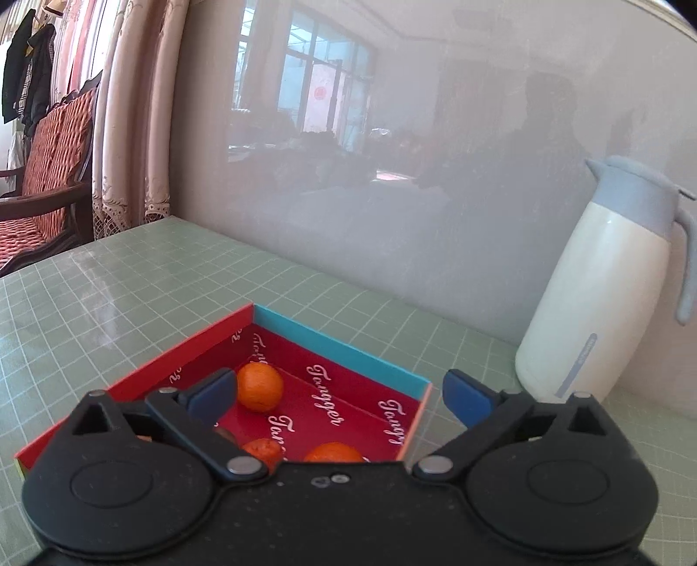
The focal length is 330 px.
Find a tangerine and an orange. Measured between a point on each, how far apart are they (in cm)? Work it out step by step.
Tangerine: pixel (265, 449), depth ≈ 19.9 cm
Orange: pixel (260, 384), depth ≈ 24.3 cm
Difference in the image plane ≈ 3.6 cm
Depth difference = 24.3 - 19.9 = 4.4 cm
Distance = √(difference in the image plane² + depth difference²) = √(3.6² + 4.4²) = 5.7 cm
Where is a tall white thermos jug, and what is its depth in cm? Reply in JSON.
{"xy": [599, 301], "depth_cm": 23.2}
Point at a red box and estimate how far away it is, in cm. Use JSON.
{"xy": [342, 394], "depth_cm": 27.6}
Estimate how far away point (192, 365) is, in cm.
23.8
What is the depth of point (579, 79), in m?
0.248
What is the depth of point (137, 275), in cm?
40.2
